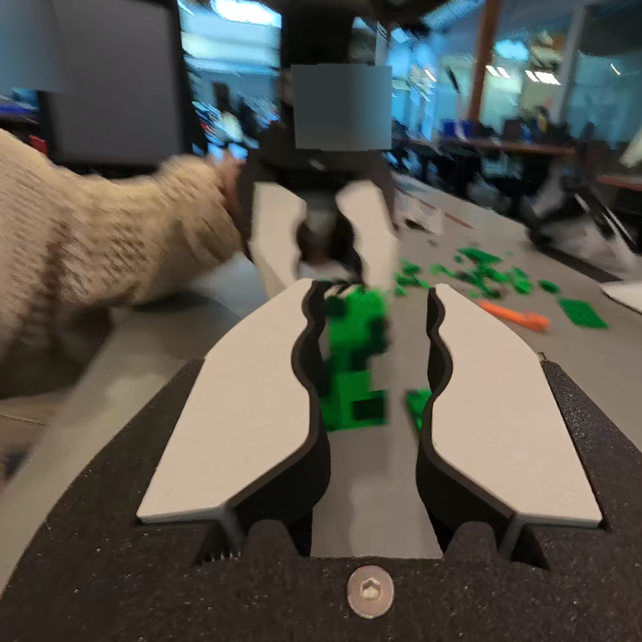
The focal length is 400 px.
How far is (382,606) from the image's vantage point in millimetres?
50

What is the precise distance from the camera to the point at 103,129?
0.765m

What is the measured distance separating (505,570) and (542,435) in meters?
0.029

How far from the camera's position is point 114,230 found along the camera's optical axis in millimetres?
378

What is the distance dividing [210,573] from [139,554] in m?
0.014

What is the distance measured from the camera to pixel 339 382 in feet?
0.560

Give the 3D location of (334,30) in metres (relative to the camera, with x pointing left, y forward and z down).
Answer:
(-0.009, 0.196, -0.144)

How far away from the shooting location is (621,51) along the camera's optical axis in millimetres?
4127

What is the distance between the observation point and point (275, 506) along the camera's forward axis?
70 mm

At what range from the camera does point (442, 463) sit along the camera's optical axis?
0.068 metres

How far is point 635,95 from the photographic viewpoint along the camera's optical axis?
13.140 ft

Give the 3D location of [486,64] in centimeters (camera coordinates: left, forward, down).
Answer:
(-208.6, 466.2, -318.5)

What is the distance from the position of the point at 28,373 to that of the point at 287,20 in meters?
0.378

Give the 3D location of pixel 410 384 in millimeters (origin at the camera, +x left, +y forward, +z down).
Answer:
(-69, 291, 48)

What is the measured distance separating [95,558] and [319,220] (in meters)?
0.235

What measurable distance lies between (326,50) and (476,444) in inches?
8.55

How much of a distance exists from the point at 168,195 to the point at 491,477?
363 mm

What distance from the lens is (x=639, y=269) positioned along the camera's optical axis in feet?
1.788
